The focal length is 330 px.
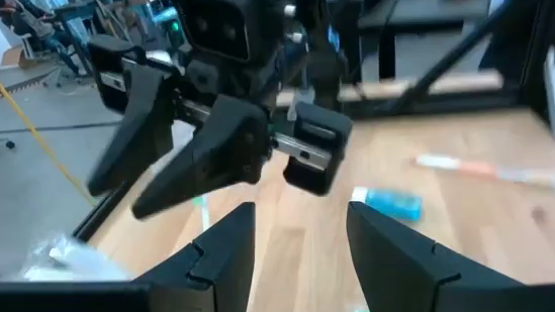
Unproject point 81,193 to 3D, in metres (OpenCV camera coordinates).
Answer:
(-1.336, 0.255, 2.182)

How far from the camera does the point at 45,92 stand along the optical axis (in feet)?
14.288

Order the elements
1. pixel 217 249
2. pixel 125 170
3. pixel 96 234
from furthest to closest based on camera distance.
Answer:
pixel 96 234 → pixel 125 170 → pixel 217 249

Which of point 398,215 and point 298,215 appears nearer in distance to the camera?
point 398,215

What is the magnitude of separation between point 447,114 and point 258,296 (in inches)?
19.04

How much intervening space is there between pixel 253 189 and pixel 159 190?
1.280ft

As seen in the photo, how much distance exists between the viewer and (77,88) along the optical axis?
4226 millimetres

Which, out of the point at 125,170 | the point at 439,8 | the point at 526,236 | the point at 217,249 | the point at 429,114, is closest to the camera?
the point at 217,249

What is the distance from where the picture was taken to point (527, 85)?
56.8 cm

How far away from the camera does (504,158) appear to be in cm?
49.6

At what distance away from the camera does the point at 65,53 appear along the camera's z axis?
4.236 m

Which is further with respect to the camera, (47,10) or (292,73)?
(47,10)

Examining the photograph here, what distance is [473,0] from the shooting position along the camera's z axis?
0.964 m

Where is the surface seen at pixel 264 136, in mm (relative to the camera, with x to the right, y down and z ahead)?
(-8, -11, 186)

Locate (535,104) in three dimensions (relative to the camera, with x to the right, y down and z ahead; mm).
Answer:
(446, -89, 573)

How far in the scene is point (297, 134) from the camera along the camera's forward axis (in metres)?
0.186

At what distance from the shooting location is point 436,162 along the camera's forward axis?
51.3 centimetres

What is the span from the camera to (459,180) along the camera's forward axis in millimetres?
476

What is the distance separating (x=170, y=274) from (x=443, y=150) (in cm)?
55.8

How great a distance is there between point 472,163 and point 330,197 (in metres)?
0.221

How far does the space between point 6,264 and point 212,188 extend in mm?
2187

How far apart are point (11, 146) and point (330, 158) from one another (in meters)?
3.856

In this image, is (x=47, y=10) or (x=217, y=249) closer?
(x=217, y=249)
